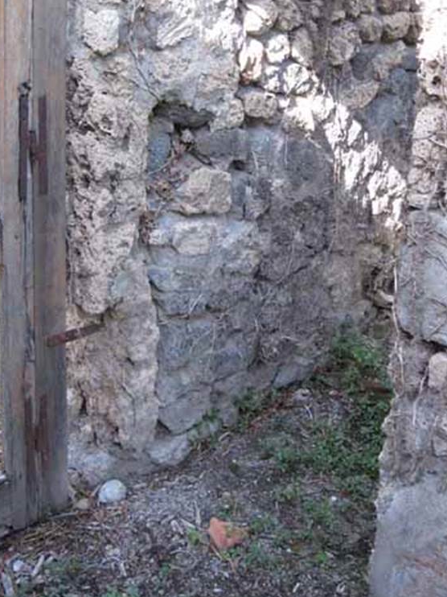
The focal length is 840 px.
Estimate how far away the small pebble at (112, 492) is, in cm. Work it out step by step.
Edges: (98, 492), (127, 492)
True size ≈ 9.6 cm
Size in the image = 127 - 98 = 29 px
Depth = focal length · true size / size in the image = 840 · 9.6 / 29 = 278.1 cm
